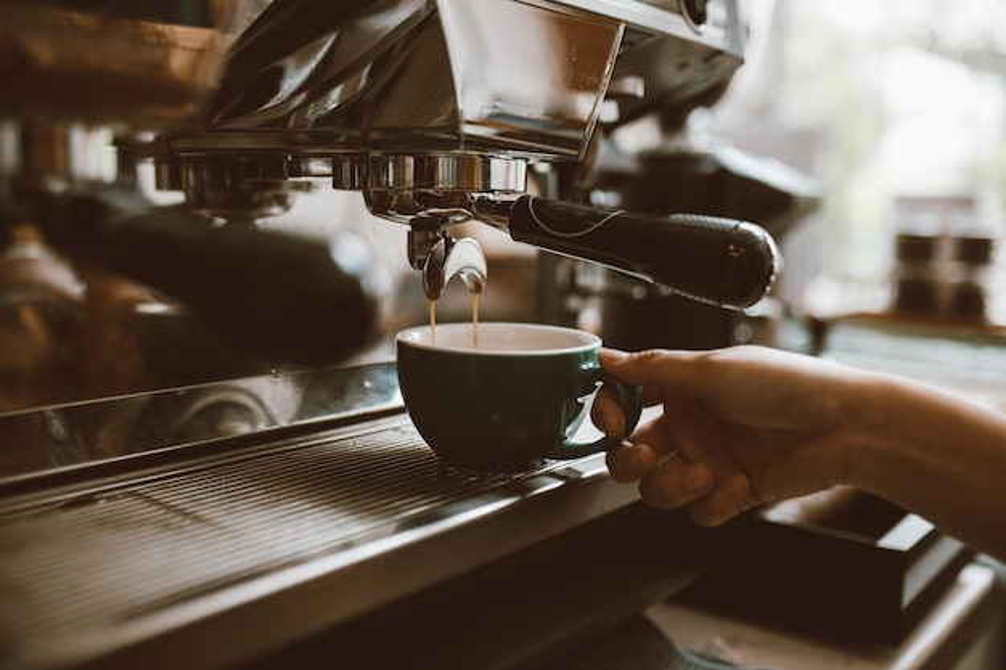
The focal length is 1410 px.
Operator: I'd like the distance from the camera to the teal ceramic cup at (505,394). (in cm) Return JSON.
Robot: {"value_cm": 63.0}
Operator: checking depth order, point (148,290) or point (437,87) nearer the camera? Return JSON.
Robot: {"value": "point (437,87)"}
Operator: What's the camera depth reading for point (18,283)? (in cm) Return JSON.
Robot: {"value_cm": 64.4}
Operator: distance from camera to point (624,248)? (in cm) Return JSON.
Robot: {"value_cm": 61.9}
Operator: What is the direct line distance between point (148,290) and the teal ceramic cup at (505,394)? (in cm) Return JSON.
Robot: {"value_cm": 19.5}
